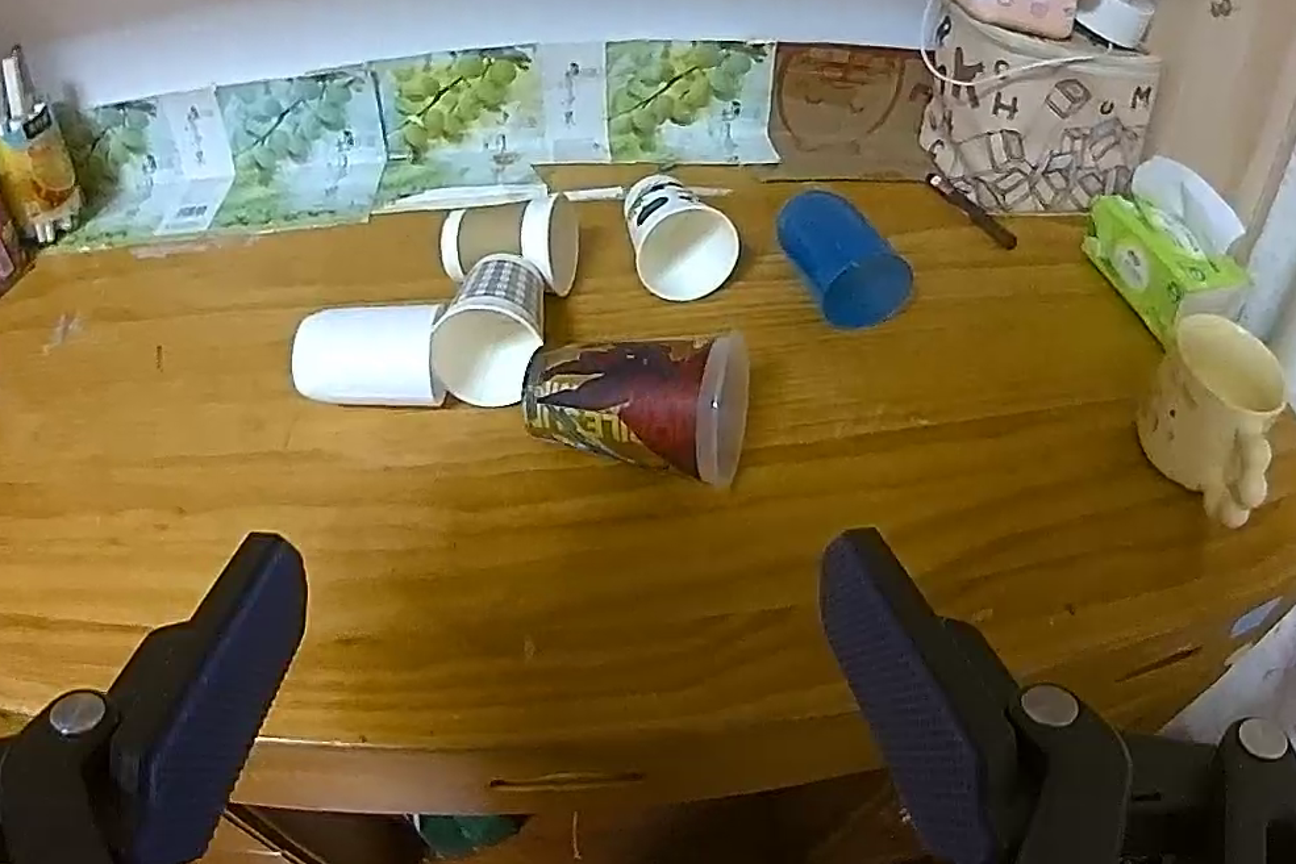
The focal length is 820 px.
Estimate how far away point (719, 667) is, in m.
0.358
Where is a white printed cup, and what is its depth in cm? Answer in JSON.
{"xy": [491, 330], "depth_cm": 47.1}
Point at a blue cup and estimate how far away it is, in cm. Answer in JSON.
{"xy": [834, 247], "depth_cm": 52.5}
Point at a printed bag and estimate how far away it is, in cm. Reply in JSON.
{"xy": [1032, 134], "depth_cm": 59.3}
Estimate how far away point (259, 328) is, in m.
0.564
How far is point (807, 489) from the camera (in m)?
0.437
